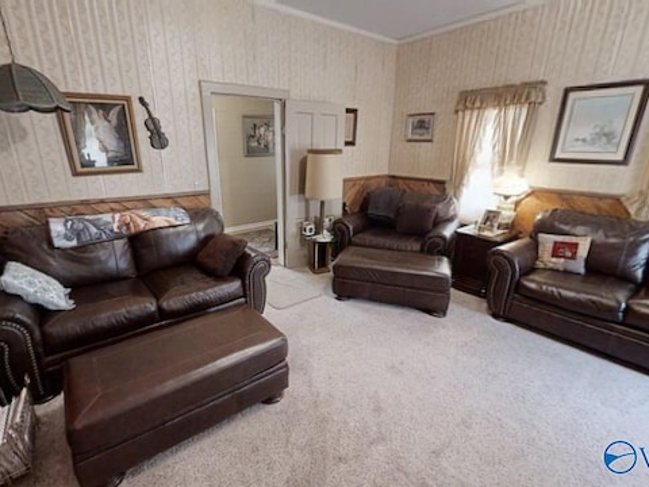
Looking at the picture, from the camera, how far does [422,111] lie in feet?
14.7

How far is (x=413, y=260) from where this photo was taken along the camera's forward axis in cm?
320

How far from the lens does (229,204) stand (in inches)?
212

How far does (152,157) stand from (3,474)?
2418 millimetres

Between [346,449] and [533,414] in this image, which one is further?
[533,414]

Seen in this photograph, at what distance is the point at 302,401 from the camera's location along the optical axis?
1.99m

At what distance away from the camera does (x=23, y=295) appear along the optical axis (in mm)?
1847

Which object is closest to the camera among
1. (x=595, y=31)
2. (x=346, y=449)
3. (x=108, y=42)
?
(x=346, y=449)

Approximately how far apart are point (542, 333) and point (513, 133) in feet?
6.90

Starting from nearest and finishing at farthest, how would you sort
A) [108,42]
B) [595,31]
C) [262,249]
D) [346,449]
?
[346,449] → [108,42] → [595,31] → [262,249]

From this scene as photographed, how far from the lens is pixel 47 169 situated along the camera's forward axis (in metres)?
2.43

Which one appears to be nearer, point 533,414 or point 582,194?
point 533,414

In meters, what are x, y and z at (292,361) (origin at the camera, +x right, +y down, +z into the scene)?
(-0.25, 0.87, 2.35)

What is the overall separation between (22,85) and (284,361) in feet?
7.31

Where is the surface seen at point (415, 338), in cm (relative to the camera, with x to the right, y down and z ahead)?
(73, 78, 271)

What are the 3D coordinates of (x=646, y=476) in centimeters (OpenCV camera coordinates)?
(154, 112, 167)

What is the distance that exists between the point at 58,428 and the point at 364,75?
15.4ft

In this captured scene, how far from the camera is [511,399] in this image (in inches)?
82.8

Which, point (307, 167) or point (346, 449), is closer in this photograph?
point (346, 449)

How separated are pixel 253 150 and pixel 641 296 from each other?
5045 mm

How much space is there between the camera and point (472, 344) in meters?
2.67

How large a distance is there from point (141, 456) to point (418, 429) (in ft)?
4.71

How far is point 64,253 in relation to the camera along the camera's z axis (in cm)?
231
